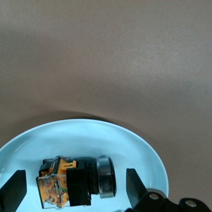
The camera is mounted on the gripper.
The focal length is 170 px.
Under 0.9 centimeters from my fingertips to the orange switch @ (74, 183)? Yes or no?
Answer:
No
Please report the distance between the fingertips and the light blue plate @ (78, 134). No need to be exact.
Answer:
4 centimeters
